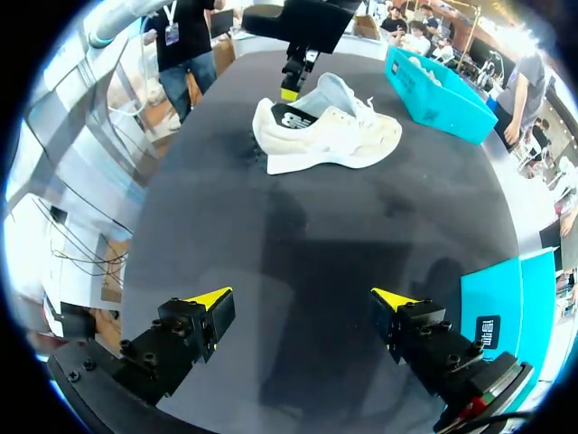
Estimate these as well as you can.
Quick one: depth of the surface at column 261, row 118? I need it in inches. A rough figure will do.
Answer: 10 in
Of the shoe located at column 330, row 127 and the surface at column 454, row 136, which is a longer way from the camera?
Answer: The surface at column 454, row 136
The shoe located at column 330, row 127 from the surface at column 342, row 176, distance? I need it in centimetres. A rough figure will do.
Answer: 10 cm
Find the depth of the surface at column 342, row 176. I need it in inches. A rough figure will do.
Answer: 13 in
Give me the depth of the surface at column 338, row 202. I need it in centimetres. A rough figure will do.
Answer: 31 cm
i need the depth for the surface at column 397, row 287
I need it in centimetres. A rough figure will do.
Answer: 25 cm
